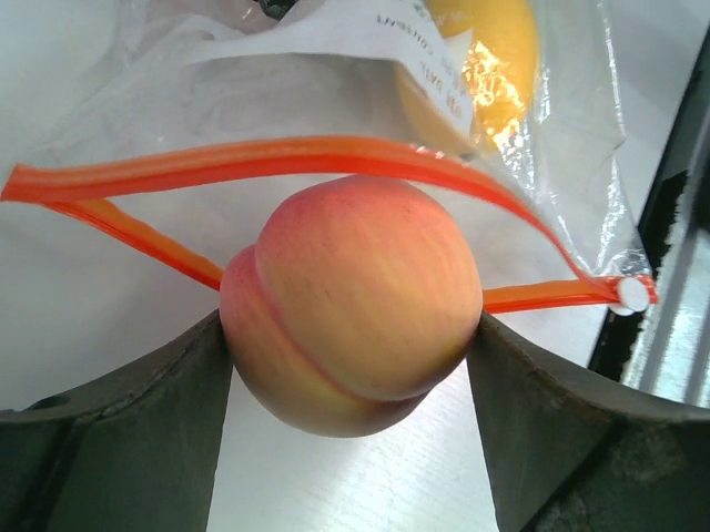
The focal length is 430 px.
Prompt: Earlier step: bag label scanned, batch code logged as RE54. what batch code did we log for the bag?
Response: RE54

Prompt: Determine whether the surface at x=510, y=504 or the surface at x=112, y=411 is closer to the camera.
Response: the surface at x=112, y=411

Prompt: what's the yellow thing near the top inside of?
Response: a clear plastic bag

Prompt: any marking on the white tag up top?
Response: It has small dark printed text that looks upside down.

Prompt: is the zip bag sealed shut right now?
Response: No, its zip edge is spread open.

